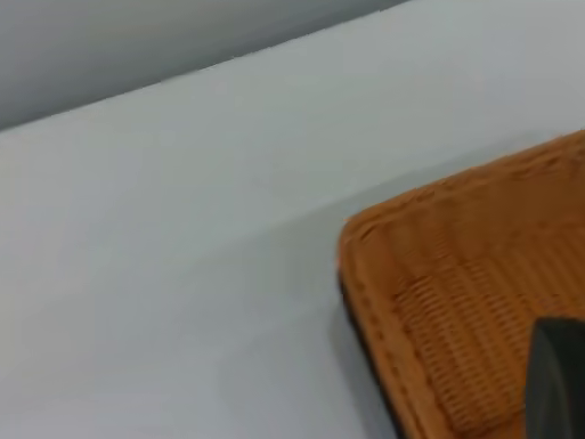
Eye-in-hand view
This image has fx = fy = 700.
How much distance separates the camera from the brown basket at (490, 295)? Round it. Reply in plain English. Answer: The camera is 0.55 m from the brown basket at (490, 295).
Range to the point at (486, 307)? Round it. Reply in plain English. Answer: About 0.54 m.
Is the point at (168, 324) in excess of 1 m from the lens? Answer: Nope
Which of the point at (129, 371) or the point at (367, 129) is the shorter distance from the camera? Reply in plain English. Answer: The nearer one is the point at (129, 371).
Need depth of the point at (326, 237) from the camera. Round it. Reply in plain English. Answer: 0.66 m or so.
